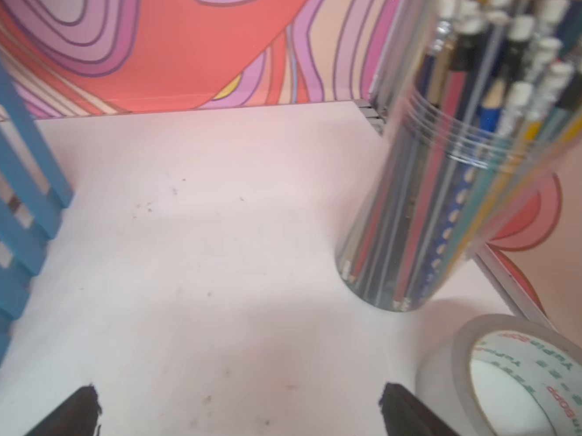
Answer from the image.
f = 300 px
Of pixel column 62, row 432 and pixel column 524, row 236, nearest the camera position is pixel column 62, row 432.
Between pixel column 277, row 435 and pixel column 76, row 114, the one that comes first in depth is pixel column 277, row 435.
Taking depth into account, pixel column 321, row 91 and pixel column 76, row 114 are 37.8 cm apart.
From where the picture was taken, pixel column 445, row 174 is about 17.3 cm away.
In this photo, of pixel column 321, row 91 and pixel column 128, row 306, the one closer to the camera is pixel column 128, row 306.
